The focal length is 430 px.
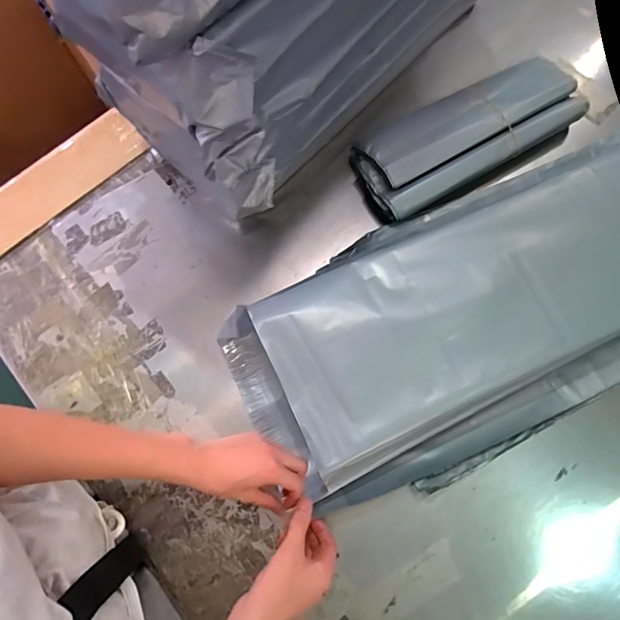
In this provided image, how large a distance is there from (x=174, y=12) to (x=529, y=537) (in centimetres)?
66.9

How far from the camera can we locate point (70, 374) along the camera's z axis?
0.60 m

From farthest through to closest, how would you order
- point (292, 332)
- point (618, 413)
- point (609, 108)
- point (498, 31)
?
point (498, 31) → point (609, 108) → point (618, 413) → point (292, 332)

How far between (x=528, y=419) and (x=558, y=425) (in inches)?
1.85

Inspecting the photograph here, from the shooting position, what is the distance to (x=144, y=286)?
640 millimetres

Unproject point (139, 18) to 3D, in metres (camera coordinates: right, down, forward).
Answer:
(-0.122, -0.209, 0.306)

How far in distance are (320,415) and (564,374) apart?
35.6cm

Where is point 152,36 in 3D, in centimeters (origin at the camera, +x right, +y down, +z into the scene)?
(-11.9, -20.6, 32.2)

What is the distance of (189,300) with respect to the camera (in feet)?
2.07

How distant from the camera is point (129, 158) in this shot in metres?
0.70

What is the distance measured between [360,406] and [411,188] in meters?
0.34

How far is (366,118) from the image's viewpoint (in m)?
0.75

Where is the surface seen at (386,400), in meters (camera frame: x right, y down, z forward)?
(0.086, 0.102, 0.477)

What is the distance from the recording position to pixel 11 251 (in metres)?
0.65

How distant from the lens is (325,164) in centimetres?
73.7

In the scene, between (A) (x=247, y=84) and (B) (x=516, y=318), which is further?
(B) (x=516, y=318)

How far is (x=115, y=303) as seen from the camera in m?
0.63

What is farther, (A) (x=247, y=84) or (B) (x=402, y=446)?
(B) (x=402, y=446)

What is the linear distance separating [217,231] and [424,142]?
343mm

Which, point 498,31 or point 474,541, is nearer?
point 474,541

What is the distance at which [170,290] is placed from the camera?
0.64 m

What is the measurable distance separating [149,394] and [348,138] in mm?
527

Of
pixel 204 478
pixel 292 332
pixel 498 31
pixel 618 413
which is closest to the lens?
pixel 204 478
